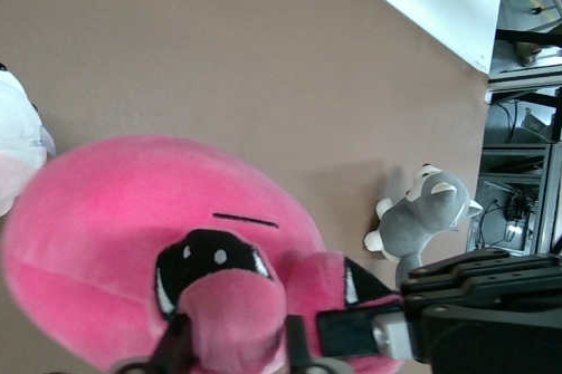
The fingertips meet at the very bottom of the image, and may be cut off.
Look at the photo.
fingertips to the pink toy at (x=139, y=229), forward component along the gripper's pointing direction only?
3.2 centimeters
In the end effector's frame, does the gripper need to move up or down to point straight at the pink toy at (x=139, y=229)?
up
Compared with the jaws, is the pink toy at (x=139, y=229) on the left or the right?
left
